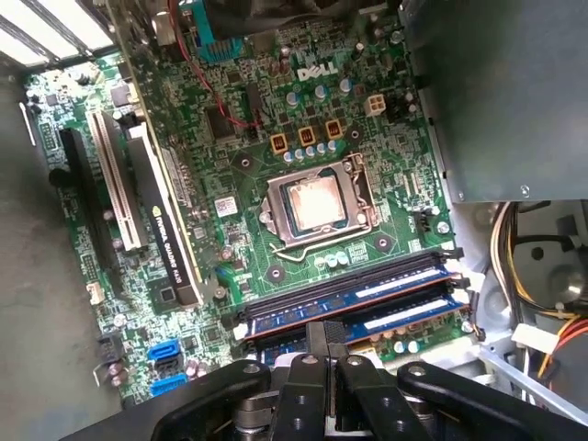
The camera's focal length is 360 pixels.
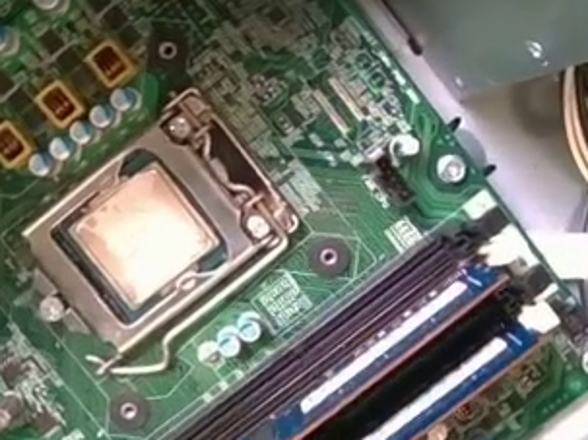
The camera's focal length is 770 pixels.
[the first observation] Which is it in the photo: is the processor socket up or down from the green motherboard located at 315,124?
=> down
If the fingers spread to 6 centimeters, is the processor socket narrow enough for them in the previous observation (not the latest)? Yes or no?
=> Yes
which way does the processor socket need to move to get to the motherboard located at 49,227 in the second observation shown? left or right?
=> left
